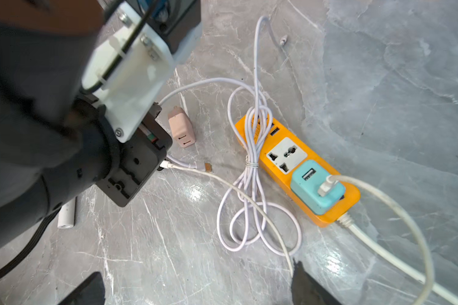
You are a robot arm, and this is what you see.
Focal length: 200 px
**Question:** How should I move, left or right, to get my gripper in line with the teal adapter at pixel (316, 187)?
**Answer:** right

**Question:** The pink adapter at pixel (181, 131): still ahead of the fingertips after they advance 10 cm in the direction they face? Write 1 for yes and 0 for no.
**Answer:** 1

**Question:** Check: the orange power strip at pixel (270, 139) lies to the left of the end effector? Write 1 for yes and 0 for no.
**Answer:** 0

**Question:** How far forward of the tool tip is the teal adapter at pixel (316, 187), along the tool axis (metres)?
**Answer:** about 0.09 m

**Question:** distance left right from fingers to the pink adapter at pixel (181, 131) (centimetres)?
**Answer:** left 3 cm

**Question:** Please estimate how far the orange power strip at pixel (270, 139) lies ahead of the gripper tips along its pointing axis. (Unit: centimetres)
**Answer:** about 19 cm

